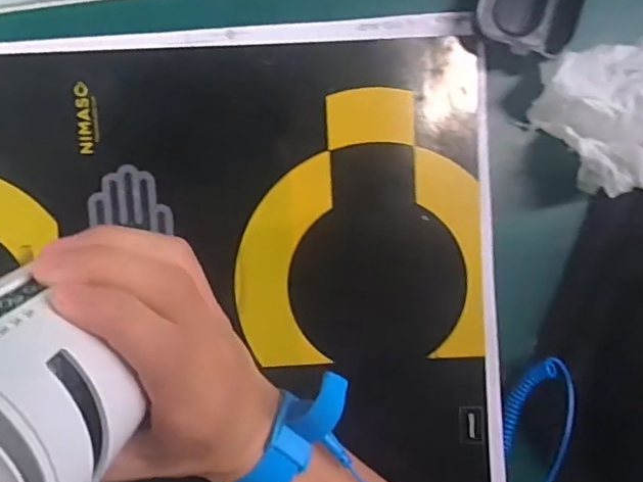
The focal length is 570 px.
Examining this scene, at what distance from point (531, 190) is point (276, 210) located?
0.453 ft

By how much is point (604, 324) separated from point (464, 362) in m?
0.074

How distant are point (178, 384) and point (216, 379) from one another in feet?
0.069

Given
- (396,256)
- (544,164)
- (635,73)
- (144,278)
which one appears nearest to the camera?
(144,278)

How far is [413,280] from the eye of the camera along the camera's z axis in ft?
1.129

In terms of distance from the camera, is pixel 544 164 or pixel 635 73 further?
pixel 544 164

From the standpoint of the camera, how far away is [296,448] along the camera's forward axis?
26.5 cm

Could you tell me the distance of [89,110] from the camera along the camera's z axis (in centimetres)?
28.6

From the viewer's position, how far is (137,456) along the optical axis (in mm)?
230

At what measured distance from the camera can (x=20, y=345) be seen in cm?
15.9

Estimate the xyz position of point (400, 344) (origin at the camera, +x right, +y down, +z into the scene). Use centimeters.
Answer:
(4.8, 6.4, 35.3)

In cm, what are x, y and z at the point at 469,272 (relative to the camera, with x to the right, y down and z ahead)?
(7.9, 1.7, 30.6)

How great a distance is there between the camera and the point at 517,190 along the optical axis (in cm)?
31.3

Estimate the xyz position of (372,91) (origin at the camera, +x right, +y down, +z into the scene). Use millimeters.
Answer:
(26, -77, 292)

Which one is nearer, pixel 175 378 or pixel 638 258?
pixel 175 378

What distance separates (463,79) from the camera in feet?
0.967

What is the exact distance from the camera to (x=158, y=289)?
0.189 m

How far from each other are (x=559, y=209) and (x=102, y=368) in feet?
0.806

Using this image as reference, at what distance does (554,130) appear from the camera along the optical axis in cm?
29.3

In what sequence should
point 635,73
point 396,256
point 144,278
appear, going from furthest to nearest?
1. point 396,256
2. point 635,73
3. point 144,278

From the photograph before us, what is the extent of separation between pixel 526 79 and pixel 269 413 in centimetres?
21.6

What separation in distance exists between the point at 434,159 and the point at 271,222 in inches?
3.57

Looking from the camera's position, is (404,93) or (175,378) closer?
(175,378)
